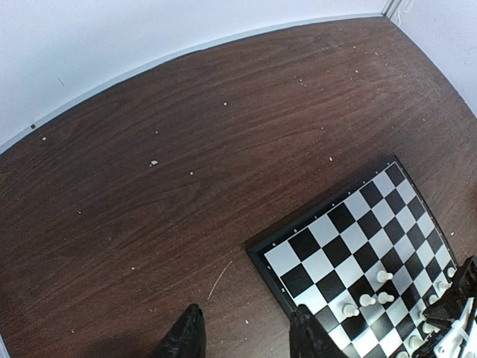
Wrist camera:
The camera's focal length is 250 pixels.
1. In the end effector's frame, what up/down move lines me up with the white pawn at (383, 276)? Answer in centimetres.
13.8 down
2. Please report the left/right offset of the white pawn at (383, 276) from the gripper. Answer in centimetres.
18.0 right
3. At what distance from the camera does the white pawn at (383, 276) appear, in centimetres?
28.4
